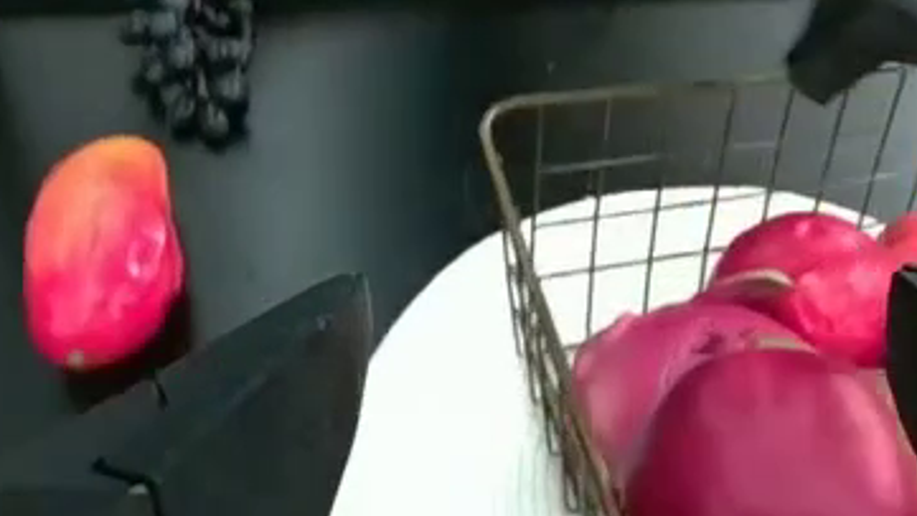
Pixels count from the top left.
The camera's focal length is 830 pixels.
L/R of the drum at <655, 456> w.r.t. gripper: no drum visible
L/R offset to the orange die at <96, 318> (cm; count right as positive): not in this picture
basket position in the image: <778, 357>
